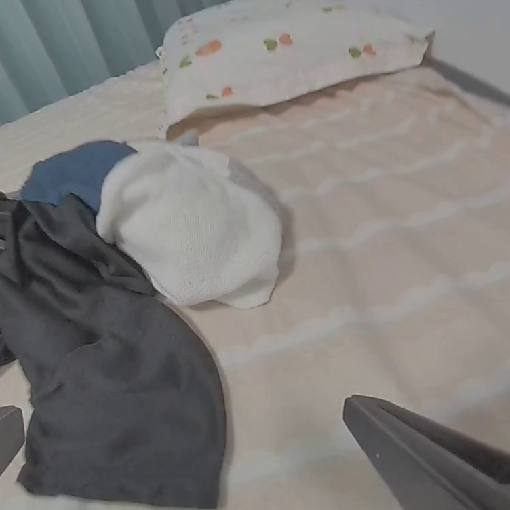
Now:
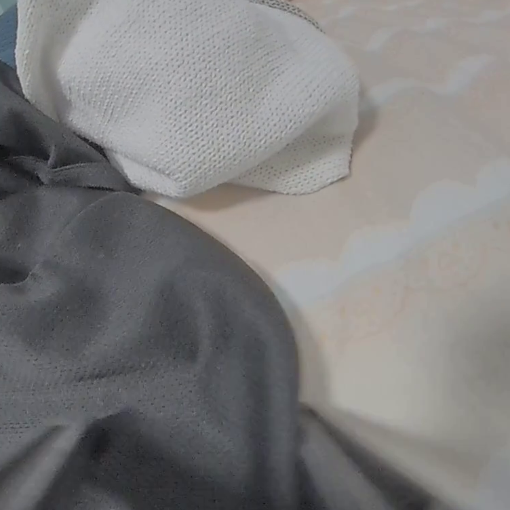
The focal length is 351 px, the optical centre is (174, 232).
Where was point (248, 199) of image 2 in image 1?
[215, 307]
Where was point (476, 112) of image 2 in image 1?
[353, 269]
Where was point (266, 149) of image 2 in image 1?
[224, 291]
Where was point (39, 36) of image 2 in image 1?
[112, 214]
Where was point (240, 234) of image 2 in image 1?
[208, 326]
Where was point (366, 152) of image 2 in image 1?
[281, 289]
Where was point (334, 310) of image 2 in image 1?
[240, 373]
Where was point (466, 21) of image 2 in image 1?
[395, 174]
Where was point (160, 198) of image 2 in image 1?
[170, 303]
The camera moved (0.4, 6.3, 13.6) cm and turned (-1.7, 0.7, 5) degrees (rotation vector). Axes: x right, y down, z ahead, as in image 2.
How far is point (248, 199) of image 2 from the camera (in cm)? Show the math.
Match in image 1: (215, 307)
Lens distortion: small
Without the rotation = (215, 307) rotated by (1.7, -0.7, -5) degrees = (216, 292)
Disparity in y = 292 - 199 = 93 px
Pixels from centre = 292 - 232 = 60 px
Depth = (focal length * move down - pixels from centre * move ahead) / disparity = (351 * 6.3 - 60 * 13.6) / 93 = (2211.3 - 816) / 93 = 1395.3 / 93 = 15.0 cm
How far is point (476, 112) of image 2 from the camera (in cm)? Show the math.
Match in image 1: (353, 269)
Lens distortion: too large to triangulate
Depth by eye ~ 12.1 cm
